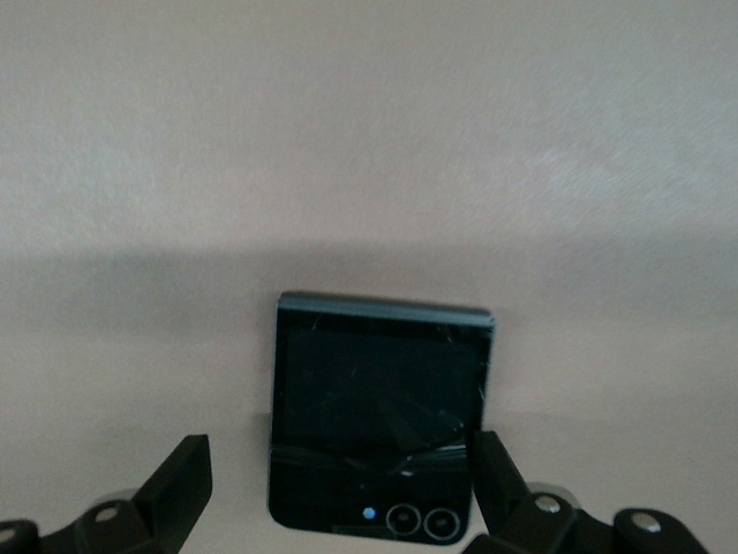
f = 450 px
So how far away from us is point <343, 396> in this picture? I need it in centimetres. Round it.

15 cm

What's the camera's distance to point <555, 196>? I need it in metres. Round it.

0.15 m

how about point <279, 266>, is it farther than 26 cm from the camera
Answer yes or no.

no

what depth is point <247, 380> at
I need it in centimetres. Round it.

16 cm

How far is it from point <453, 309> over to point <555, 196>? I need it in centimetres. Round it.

5 cm

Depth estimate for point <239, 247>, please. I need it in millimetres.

157 mm

